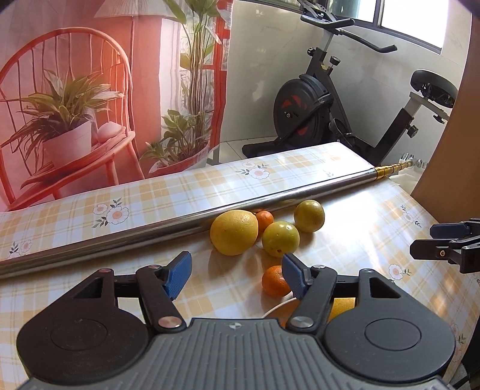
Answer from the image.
<question>Checking: how far is the potted plant seen at (62, 114) from my camera right now?
A: 75.5 centimetres B: 36.6 centimetres</question>
<answer>B: 36.6 centimetres</answer>
<question>To pick up the lemon seen at (234, 230), how wide is it across?
A: 3.4 centimetres B: 9.6 centimetres C: 5.7 centimetres D: 16.2 centimetres</question>
<answer>C: 5.7 centimetres</answer>
<question>Which is the closer of the two, the lemon seen at (234, 230) or the exercise bike?
A: the lemon B: the exercise bike</question>
<answer>A: the lemon</answer>
